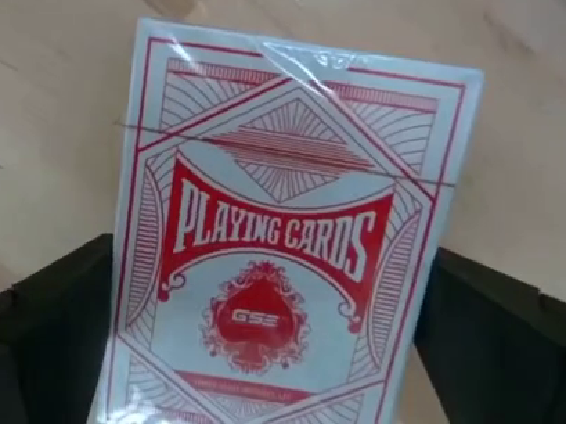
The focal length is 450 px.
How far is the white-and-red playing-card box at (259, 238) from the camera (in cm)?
9.0
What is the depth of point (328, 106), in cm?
8.5
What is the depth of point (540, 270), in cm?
11.1
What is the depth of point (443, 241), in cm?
11.0
